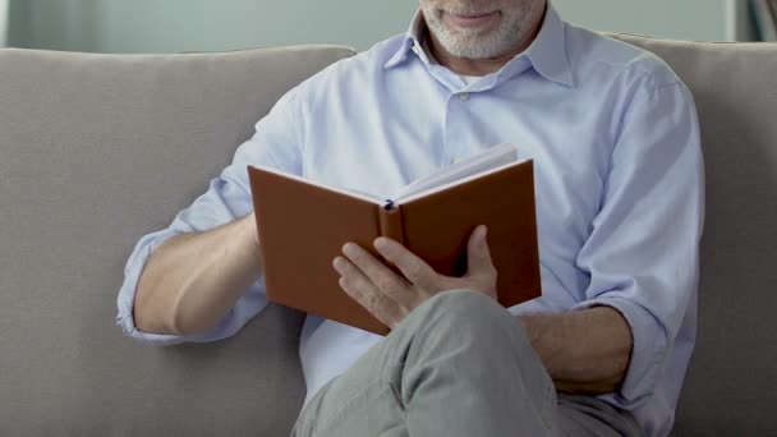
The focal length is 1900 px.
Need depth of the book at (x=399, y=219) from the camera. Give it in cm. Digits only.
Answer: 186.5
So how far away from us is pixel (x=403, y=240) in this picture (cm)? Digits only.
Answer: 189.0
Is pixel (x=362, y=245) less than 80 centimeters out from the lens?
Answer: nope
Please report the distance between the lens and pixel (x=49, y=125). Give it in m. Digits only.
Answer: 2.394
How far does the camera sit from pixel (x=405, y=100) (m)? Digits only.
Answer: 2.321
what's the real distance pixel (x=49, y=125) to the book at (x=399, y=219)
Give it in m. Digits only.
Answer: 0.697
